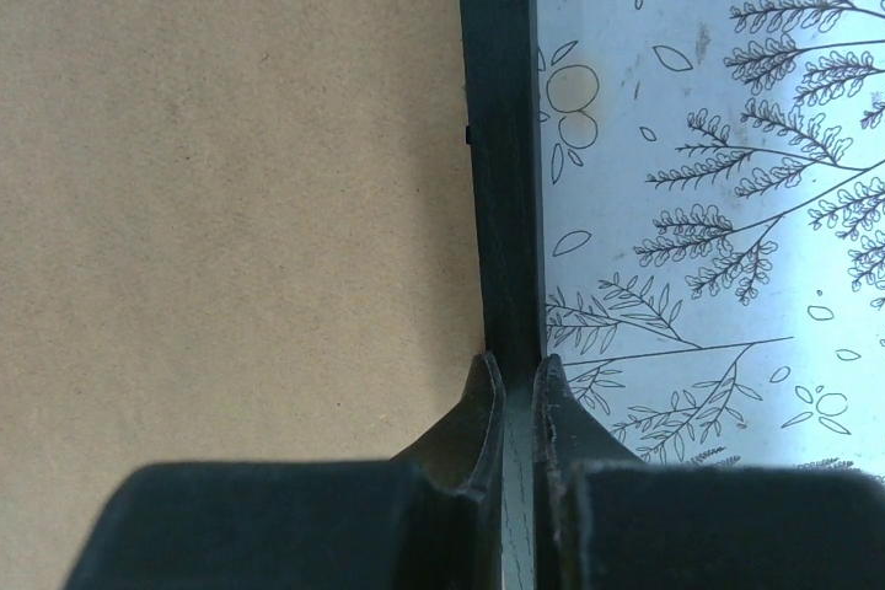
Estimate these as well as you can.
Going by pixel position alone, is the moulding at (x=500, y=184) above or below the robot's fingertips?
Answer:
Above.
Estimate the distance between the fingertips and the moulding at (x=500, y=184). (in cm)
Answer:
Approximately 5.0 cm.
